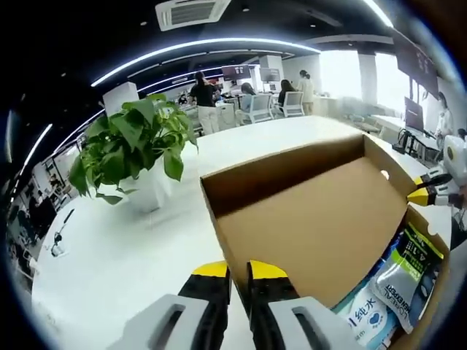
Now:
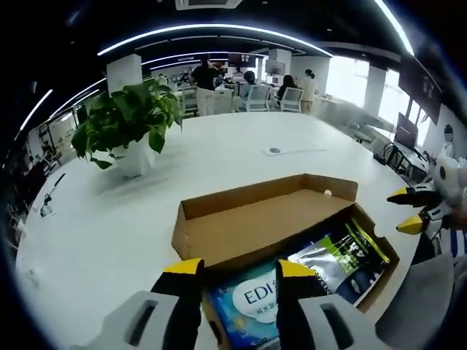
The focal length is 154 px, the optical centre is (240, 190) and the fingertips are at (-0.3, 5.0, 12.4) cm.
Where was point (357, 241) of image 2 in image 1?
[416, 245]
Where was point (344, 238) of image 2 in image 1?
[407, 246]
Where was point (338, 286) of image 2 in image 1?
[413, 296]
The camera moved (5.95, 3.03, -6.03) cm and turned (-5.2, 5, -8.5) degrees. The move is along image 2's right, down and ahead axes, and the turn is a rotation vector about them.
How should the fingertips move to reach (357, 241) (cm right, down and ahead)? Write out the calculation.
Match in image 1: (416, 245)
Lens distortion: too large to triangulate
Depth ≈ 19.6 cm
Right of the camera ≈ 19.9 cm
Down from the camera ≈ 8.8 cm
From the fingertips = (right, down, depth) − fingertips = (19.9, 8.8, 19.6) − (-0.3, 5.0, 12.4) = (20.2, 3.8, 7.2) cm
Would the fingertips close on that exact spot? no
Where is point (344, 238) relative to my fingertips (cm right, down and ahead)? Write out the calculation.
Match in image 1: (407, 246)
Lens distortion: too large to triangulate
Depth ≈ 20.4 cm
Right of the camera ≈ 17.3 cm
Down from the camera ≈ 8.1 cm
From the fingertips = (right, down, depth) − fingertips = (17.3, 8.1, 20.4) − (-0.3, 5.0, 12.4) = (17.6, 3.1, 8.0) cm
Would the fingertips close on that exact spot? no
